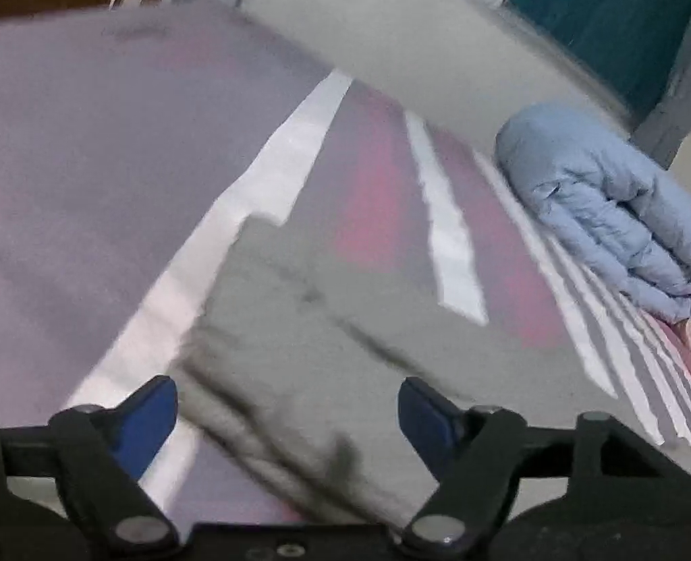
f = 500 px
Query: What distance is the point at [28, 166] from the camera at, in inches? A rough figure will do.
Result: 10 in
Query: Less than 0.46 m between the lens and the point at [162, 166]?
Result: yes
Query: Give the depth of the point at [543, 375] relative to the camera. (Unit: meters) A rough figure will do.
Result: 0.38 m
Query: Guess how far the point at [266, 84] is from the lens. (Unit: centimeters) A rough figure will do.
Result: 68 cm
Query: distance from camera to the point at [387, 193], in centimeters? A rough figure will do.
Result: 57 cm
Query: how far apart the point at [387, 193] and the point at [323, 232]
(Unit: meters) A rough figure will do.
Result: 0.18 m
